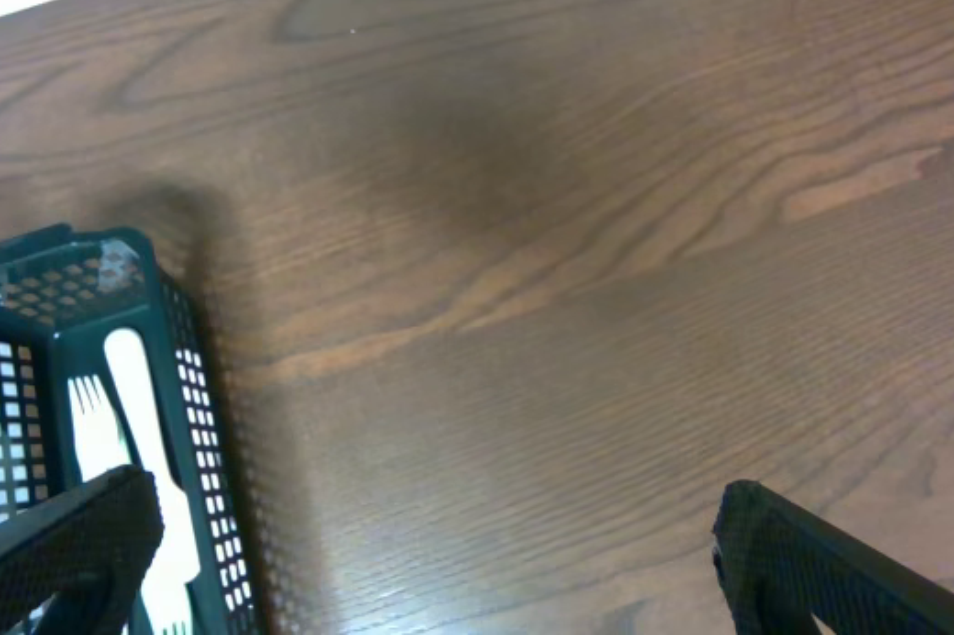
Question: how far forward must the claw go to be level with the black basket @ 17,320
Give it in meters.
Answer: 0.245 meters along the approach axis.

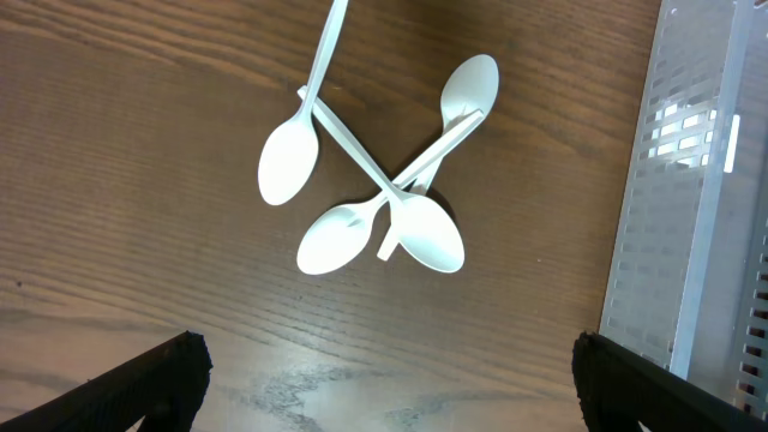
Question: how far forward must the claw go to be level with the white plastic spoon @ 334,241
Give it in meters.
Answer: 0.166 meters along the approach axis.

